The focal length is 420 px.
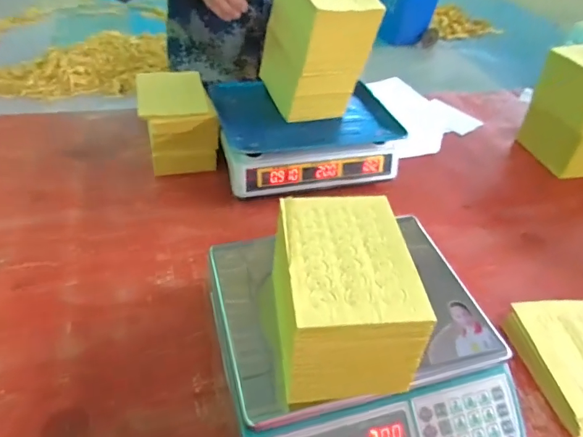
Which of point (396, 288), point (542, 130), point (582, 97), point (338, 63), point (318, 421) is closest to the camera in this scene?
point (396, 288)

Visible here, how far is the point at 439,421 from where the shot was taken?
43.5cm

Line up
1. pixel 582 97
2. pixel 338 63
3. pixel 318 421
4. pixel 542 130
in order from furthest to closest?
pixel 542 130 → pixel 582 97 → pixel 338 63 → pixel 318 421

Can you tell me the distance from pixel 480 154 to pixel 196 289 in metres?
0.703

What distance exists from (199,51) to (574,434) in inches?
40.72

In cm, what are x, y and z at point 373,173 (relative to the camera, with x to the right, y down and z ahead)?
(15.1, -8.2, 77.3)

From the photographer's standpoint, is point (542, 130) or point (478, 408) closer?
point (478, 408)

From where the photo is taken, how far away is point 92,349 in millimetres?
525

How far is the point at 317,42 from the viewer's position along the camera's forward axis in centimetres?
64.3

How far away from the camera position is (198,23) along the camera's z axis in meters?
0.989

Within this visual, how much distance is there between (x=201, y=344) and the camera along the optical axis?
53.9cm

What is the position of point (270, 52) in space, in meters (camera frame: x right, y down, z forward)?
(-0.038, -0.303, 0.768)

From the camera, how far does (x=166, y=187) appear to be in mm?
785

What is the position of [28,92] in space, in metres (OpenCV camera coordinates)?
(-1.528, -0.734, 2.446)

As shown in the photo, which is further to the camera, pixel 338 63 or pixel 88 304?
pixel 338 63

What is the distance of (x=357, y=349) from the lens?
1.209 ft

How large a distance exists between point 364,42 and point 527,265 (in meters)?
0.456

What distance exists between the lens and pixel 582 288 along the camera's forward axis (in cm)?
69.4

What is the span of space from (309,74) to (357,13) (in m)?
0.118

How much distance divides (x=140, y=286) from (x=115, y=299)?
1.46 inches

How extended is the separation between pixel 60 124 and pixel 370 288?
732 millimetres

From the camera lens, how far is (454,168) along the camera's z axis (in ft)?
2.903

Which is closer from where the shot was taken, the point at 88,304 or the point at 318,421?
the point at 318,421
